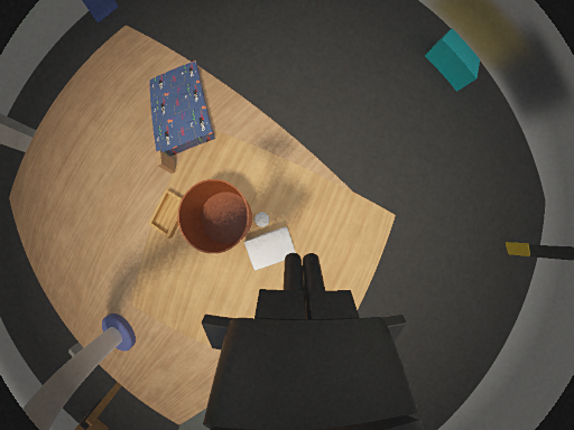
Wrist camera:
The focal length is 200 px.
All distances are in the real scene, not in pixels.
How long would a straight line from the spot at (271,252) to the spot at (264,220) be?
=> 0.062 metres
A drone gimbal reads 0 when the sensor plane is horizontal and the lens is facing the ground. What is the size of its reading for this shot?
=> 8°
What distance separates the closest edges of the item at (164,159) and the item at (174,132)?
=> 0.010 metres
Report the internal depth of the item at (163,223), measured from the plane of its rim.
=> 0.013 metres
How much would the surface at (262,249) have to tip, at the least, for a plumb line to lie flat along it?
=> 90°
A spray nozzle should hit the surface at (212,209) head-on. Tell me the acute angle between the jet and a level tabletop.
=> 90°
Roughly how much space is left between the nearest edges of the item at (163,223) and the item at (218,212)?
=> 0.024 metres
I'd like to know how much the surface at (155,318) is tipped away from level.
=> 5°
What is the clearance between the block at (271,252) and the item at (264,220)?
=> 0.011 metres
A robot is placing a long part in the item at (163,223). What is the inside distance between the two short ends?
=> 0.061 metres
